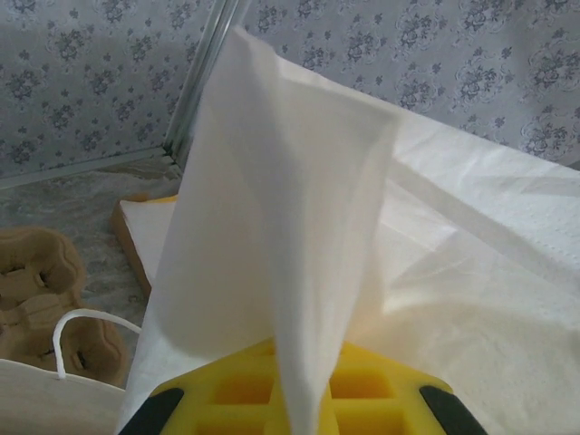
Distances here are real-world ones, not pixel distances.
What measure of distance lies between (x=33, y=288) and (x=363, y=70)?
542mm

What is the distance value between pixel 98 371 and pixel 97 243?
26.3 cm

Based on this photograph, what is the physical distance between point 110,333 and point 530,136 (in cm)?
57.5

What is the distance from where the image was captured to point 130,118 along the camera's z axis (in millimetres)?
699

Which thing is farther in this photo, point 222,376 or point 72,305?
point 72,305

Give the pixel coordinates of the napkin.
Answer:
(290, 226)

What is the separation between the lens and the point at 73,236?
0.570 metres

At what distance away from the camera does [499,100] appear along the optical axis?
0.476 meters

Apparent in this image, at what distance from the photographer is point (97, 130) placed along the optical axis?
0.662 meters

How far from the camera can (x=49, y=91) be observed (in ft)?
1.762

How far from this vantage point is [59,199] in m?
0.598

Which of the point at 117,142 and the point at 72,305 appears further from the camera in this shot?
the point at 117,142

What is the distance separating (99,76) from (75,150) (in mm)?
162

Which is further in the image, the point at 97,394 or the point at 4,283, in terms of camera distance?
the point at 4,283

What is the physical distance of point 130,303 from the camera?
0.549m

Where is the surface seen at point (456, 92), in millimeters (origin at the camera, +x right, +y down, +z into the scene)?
(230, -178, 501)

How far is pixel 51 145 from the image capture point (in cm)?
61.1

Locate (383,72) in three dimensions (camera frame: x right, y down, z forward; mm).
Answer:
(138, -224, 546)

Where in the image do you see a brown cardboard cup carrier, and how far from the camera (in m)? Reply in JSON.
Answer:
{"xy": [41, 294], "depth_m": 0.371}
